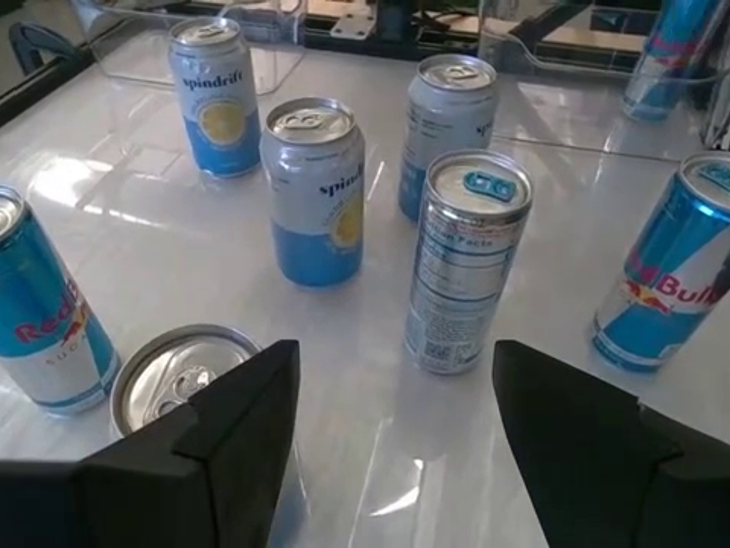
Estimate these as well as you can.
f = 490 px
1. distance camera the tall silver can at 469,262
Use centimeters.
24.7 cm
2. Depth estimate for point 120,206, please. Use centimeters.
43.2 cm
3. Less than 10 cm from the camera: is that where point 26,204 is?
No
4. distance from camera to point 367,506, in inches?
10.4 in
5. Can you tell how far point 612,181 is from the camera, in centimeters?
47.2 cm
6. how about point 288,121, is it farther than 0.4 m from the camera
No
